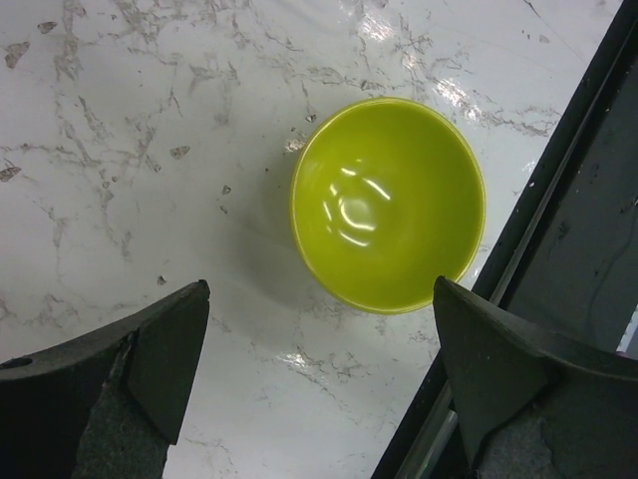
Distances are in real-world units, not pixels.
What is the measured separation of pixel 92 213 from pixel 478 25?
0.938 feet

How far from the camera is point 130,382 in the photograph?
90 mm

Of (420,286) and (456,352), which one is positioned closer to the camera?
(456,352)

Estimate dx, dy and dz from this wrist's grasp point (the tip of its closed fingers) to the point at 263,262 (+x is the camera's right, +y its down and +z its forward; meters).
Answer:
(-0.036, -0.005, 0.091)

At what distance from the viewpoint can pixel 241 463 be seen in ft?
0.79

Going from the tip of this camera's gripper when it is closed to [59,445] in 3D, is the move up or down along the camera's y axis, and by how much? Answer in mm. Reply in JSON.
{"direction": "down", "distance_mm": 17}

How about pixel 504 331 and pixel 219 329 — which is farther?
pixel 219 329

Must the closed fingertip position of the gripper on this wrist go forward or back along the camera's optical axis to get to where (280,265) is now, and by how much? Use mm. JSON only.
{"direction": "forward", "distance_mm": 94}

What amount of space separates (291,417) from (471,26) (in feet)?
0.97

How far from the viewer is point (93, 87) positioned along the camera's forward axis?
8.29 inches

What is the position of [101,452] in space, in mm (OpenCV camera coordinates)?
(-46, 43, 79)

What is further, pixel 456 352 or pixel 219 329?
pixel 219 329

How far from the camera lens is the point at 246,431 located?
24.1 cm

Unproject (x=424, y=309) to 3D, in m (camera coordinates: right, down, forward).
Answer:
(0.070, 0.048, 0.274)

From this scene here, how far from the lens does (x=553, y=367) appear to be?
2.80 inches

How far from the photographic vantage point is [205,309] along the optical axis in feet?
0.48

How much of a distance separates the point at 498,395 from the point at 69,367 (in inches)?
3.65

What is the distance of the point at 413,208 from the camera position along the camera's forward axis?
24.2cm

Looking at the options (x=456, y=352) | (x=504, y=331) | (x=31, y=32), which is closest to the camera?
(x=504, y=331)

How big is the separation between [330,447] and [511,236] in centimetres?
20.2

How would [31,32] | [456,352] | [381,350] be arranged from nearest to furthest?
[456,352] < [31,32] < [381,350]

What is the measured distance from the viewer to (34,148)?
8.01 inches

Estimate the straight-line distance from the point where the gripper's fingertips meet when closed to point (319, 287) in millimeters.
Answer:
103

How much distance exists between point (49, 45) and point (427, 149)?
0.21m

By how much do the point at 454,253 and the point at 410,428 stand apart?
13.9 centimetres

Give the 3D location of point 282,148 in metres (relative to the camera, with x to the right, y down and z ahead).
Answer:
(-0.026, -0.057, 0.242)

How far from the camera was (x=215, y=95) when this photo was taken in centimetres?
22.9
